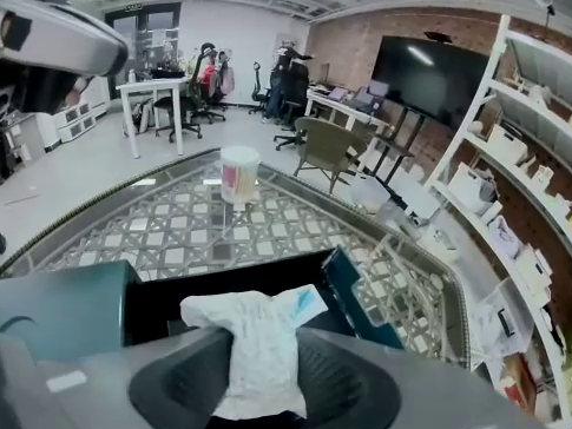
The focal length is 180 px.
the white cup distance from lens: 23.2 centimeters
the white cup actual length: 8.7 centimeters
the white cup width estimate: 5.0 centimeters
